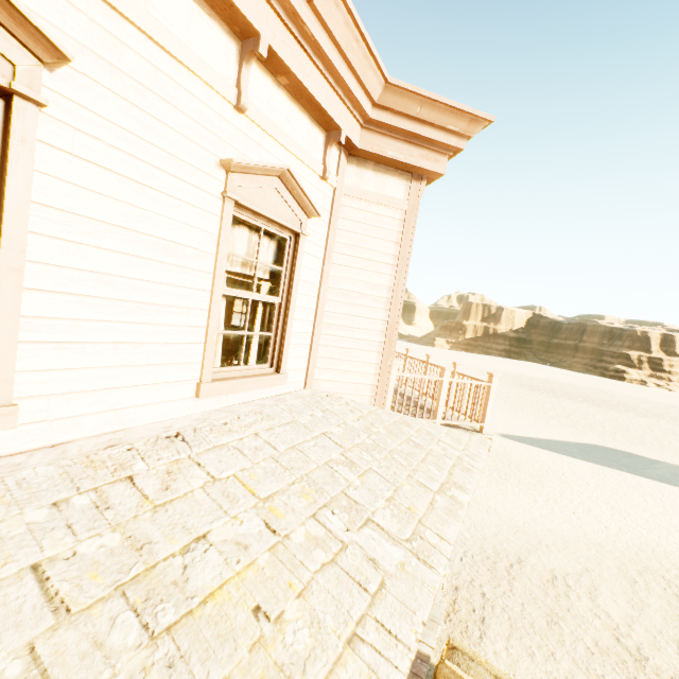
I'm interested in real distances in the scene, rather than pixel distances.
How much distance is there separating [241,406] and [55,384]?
1655 millimetres

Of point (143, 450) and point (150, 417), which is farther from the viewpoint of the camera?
point (150, 417)

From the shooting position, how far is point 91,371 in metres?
2.31

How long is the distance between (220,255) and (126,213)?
81cm

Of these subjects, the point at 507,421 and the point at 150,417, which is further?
the point at 507,421

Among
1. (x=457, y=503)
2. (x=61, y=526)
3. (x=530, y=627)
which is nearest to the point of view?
(x=61, y=526)

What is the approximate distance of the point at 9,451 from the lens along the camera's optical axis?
6.57 ft

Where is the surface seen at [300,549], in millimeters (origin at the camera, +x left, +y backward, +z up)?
(246, -2156, -1331)

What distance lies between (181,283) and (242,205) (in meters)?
0.96

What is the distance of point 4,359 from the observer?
6.22 feet

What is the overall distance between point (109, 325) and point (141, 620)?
1753 mm

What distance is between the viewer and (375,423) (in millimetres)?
4465

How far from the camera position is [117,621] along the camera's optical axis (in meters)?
1.45

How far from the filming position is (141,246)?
2461 millimetres

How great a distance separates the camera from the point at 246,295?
3.53 m

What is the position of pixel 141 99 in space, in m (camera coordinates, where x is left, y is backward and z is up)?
(1.34, -2.30, 1.63)

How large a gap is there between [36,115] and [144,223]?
757mm

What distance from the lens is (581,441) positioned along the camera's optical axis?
19.7 metres

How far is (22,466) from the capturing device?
1.97m

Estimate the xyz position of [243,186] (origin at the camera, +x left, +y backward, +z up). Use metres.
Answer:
(0.88, -3.13, 1.41)

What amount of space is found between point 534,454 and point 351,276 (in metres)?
15.8

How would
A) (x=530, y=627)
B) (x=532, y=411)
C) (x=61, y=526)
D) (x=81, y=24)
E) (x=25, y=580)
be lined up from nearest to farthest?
(x=25, y=580) → (x=61, y=526) → (x=81, y=24) → (x=530, y=627) → (x=532, y=411)

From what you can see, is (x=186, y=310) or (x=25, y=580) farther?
(x=186, y=310)
